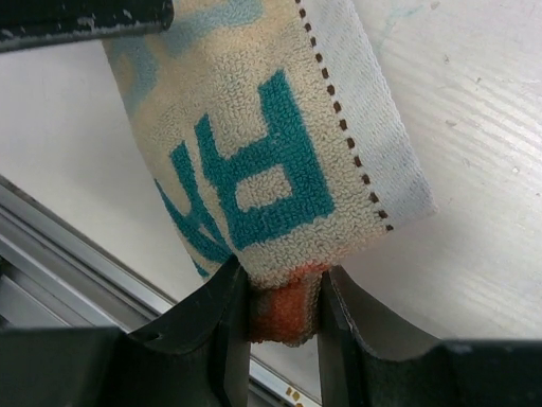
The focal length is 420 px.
Range to the point at (453, 258) (centimetres)?

15.4 centimeters

The point at (416, 48) closer than the point at (146, 178)? Yes or no?

yes

please estimate depth for the point at (281, 259)
(in centimetres)

11.0 centimeters

Does the gap between the lens and the point at (206, 171) exceed 5 centimeters? Yes or no?

yes

what is distance of the point at (47, 312) to the camera
(in centimetres)

22.1 centimeters

Range to the point at (48, 108) (centimetres)?

21.9 centimeters

